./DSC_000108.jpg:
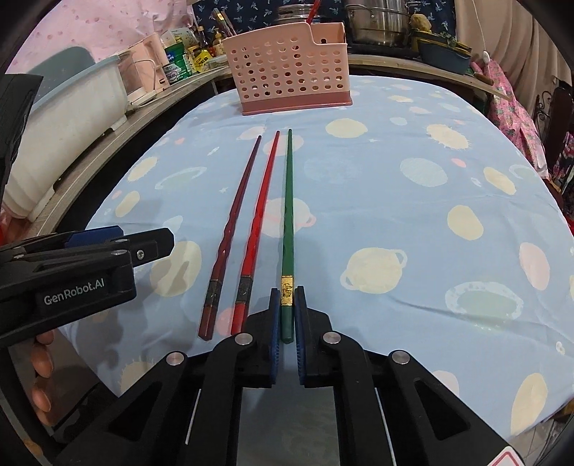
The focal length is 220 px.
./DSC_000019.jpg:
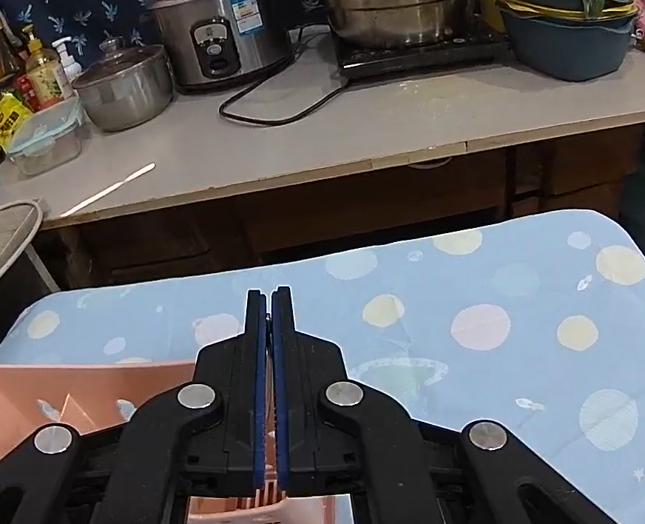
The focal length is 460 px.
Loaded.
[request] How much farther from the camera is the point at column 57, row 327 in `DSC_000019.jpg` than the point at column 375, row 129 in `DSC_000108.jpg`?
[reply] 21.3 cm
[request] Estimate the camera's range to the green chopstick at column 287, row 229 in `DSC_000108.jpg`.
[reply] 15.9 cm
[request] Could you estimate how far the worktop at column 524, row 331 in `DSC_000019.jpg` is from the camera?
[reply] 33.8 cm
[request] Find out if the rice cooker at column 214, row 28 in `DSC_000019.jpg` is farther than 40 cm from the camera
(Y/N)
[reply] Y
